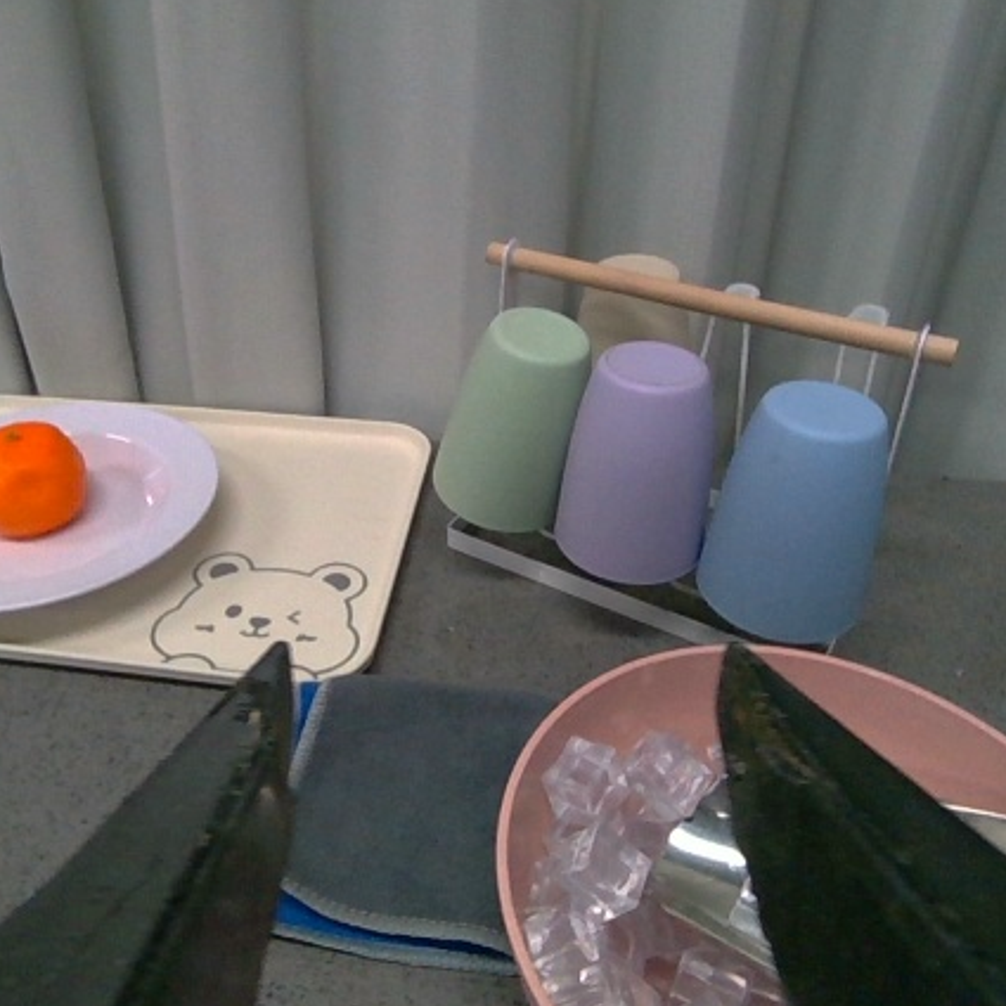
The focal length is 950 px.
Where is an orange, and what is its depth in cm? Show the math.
Position in the image: (22, 474)
Edges: (5, 427), (41, 535)
Size in pixels = √((41 - 5)² + (535 - 427)²) = 114 px
True size ≈ 7.1 cm
Distance from the camera = focal length · true size / size in pixels = 950 · 7.1 / 114 = 59.2 cm
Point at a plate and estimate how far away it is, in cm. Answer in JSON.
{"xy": [136, 498], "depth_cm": 64.2}
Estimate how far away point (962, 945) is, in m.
0.065
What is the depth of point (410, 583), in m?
0.572
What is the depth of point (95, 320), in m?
0.697
